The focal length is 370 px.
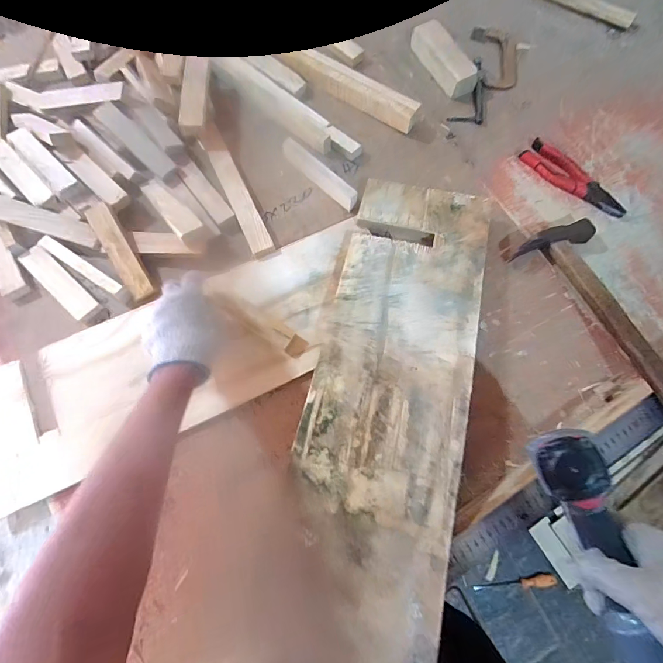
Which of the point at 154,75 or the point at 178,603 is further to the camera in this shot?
the point at 154,75

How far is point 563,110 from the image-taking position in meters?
0.688

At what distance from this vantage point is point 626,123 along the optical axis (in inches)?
26.79

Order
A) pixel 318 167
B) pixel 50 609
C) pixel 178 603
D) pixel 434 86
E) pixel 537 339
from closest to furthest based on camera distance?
pixel 50 609 → pixel 178 603 → pixel 537 339 → pixel 318 167 → pixel 434 86

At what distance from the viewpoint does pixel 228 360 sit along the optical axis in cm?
51.8

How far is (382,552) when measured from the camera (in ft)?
1.369

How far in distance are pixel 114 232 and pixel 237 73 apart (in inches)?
15.35

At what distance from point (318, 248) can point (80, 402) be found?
0.407 meters

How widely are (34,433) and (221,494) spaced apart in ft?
0.883

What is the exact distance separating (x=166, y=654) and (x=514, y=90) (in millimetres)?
1050

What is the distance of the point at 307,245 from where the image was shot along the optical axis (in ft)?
1.948

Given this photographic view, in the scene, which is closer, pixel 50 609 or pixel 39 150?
pixel 50 609

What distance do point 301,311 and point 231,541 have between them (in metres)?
0.319

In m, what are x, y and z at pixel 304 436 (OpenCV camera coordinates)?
(-0.035, 0.134, 0.470)

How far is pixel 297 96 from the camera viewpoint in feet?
2.207

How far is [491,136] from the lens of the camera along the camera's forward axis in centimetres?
68.2

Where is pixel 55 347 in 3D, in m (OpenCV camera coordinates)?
(-0.382, 0.022, 0.511)

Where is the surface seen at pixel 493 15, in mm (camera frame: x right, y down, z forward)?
(335, -655, 763)

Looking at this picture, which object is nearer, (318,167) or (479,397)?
(479,397)

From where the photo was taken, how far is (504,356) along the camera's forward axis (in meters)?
0.545

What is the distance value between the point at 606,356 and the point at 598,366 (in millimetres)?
19

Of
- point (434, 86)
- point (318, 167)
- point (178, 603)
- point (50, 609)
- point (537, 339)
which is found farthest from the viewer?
point (434, 86)

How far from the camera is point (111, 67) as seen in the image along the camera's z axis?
0.670m
